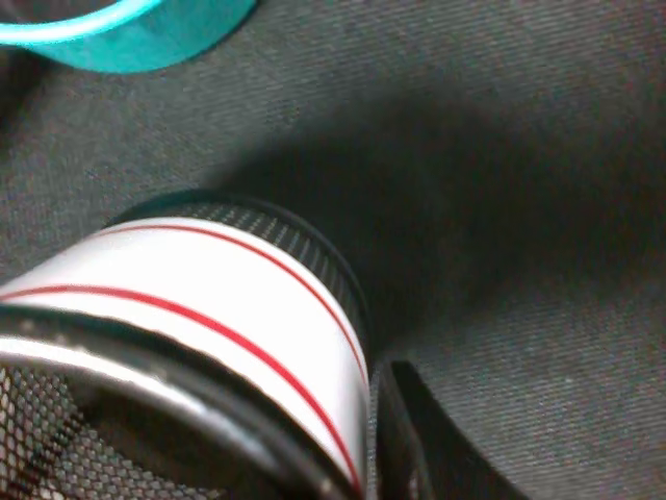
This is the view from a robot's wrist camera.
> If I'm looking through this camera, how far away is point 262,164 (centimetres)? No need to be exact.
about 20 cm
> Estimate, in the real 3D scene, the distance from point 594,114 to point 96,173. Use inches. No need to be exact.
about 6 in
